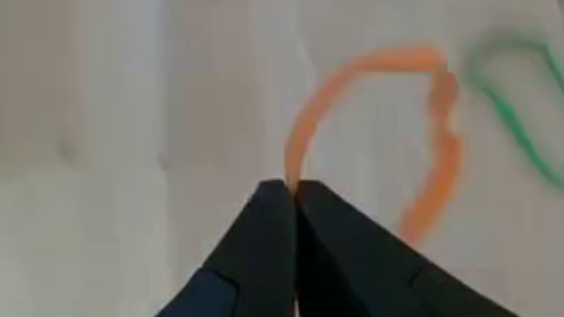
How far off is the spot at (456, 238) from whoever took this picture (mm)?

295

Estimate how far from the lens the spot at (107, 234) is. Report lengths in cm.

31.6

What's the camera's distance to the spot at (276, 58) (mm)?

320

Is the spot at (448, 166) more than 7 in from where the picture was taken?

Yep.

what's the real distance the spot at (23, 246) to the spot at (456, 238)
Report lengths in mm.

202

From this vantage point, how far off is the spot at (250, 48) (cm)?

32.2

